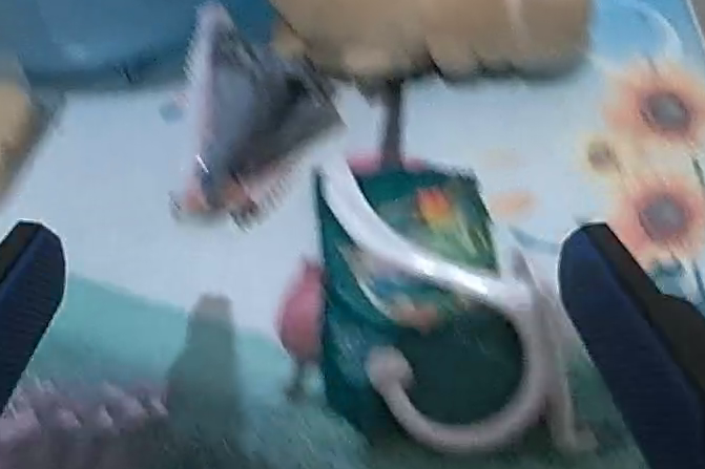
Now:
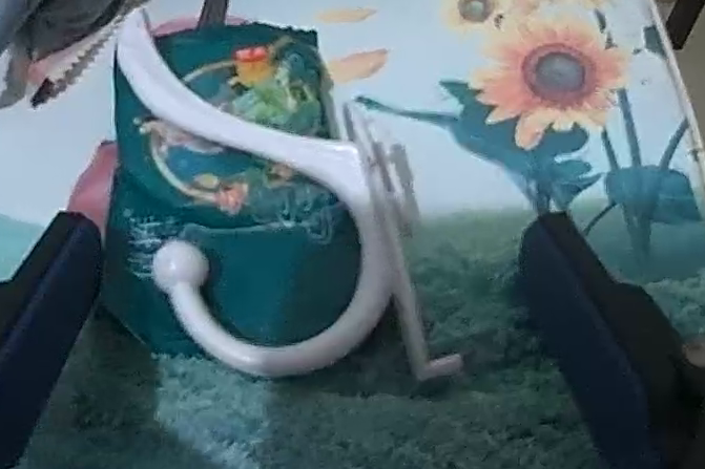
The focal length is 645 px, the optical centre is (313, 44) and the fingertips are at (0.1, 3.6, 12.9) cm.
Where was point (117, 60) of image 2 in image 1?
[323, 197]
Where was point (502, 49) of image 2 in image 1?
[621, 194]
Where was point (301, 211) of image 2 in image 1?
[479, 329]
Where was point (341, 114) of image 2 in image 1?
[502, 249]
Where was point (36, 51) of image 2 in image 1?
[239, 175]
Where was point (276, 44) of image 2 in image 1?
[449, 187]
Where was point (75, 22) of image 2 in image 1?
[275, 153]
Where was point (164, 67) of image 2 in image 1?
[368, 210]
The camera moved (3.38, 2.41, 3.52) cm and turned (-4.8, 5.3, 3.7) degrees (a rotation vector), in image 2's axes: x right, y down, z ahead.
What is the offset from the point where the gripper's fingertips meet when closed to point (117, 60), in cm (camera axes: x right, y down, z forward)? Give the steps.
Same point in image 1: (323, 197)
Lens distortion: small
With the camera's turn undone = (323, 197) rotated by (4.8, -5.3, -3.7) degrees = (272, 142)
Disparity in x = 272 - 117 = 155 px
Pixels from centre = 272 - 313 = -41 px
Depth = (focal length * move right - pixels from centre * move ahead) / disparity = (645 * 3.38 - (-41) * 3.52) / 155 = (2180.1 - (-144.32)) / 155 = 2324.42 / 155 = 15.0 cm
Right of the camera = (x - centre x) * depth / focal length = (117 - 313) * 15.0 / 645 = -4.6 cm
Down from the camera = (y - centre y) * depth / focal length = (60 - 44) * 15.0 / 645 = 0.4 cm
From the fingertips = (right, down, depth) - fingertips = (-4.6, 0.4, 15.0) - (0.1, 3.6, 12.9) = (-4.7, -3.2, 2.1) cm
Would the fingertips close on that exact spot? no
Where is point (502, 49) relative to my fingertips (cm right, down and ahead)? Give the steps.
Same point in image 1: (621, 194)
Lens distortion: too large to triangulate
Depth by eye ~ 15.9 cm
Right of the camera = (x - centre x) * depth / focal length = (502 - 313) * 15.9 / 645 = 4.7 cm
Down from the camera = (y - centre y) * depth / focal length = (49 - 44) * 15.9 / 645 = 0.1 cm
From the fingertips = (right, down, depth) - fingertips = (4.7, 0.1, 15.9) - (0.1, 3.6, 12.9) = (4.6, -3.5, 3.0) cm
Would the fingertips close on that exact spot? no
